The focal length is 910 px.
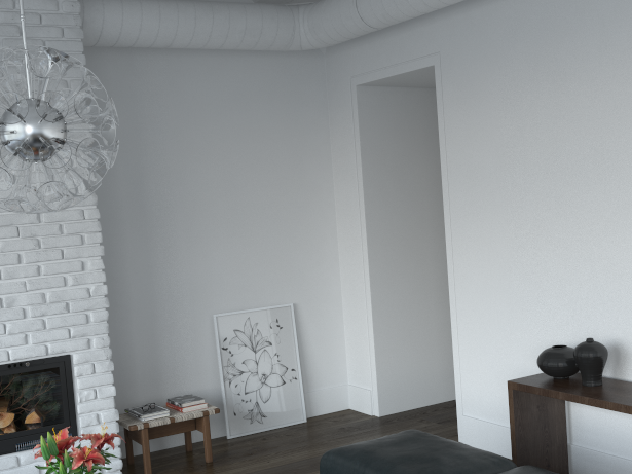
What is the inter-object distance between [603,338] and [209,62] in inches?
133

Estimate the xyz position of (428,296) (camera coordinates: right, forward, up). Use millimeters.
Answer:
(859, 6944, -457)

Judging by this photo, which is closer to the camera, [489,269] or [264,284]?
[489,269]

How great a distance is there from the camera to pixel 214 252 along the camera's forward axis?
21.4 feet

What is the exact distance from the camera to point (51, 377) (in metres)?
5.38

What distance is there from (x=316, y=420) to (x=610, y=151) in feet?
10.6

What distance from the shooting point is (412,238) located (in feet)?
22.5

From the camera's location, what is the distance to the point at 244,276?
261 inches

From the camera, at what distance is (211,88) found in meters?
6.50

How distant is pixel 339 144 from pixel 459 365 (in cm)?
199

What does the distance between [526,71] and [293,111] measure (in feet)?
7.26

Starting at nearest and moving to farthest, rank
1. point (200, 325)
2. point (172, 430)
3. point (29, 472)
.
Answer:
point (29, 472) → point (172, 430) → point (200, 325)

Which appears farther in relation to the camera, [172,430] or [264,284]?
[264,284]

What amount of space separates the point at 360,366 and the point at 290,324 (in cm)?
63

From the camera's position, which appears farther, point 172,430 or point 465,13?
point 172,430

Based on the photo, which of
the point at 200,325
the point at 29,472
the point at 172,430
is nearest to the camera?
the point at 29,472

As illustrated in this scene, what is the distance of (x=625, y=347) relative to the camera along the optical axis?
15.1 ft

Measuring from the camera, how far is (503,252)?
211 inches

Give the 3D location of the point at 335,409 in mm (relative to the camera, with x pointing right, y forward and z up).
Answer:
(151, 6994, -1330)

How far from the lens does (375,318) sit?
671 centimetres

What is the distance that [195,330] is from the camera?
6443 mm

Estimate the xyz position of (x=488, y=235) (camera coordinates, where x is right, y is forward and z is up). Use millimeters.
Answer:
(1043, 5463, 6)

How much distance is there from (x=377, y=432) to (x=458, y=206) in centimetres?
173
